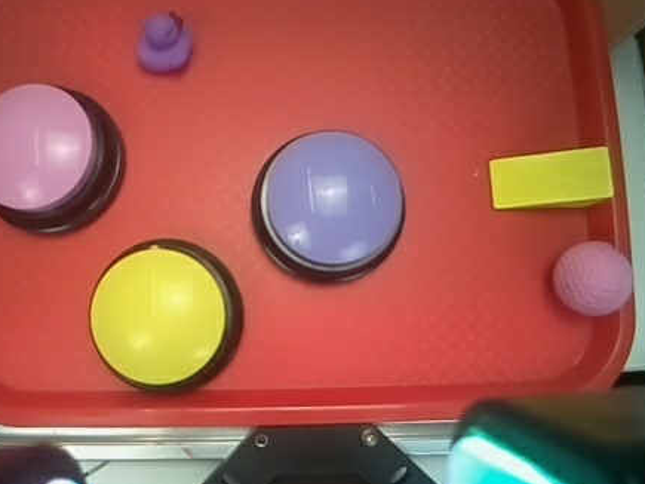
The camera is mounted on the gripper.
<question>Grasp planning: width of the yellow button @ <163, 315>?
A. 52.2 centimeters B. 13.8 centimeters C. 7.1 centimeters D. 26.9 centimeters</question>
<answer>C.</answer>
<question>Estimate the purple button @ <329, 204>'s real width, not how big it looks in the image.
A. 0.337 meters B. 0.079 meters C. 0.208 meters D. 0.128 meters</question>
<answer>B.</answer>
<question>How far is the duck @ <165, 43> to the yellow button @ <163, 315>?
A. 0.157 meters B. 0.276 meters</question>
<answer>A.</answer>
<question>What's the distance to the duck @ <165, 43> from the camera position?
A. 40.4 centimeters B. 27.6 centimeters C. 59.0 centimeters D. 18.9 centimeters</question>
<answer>B.</answer>
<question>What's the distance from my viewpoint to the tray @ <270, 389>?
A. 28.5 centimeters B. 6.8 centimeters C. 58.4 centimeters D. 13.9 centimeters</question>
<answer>A.</answer>
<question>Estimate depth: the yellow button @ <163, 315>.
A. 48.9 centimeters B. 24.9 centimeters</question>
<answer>B.</answer>
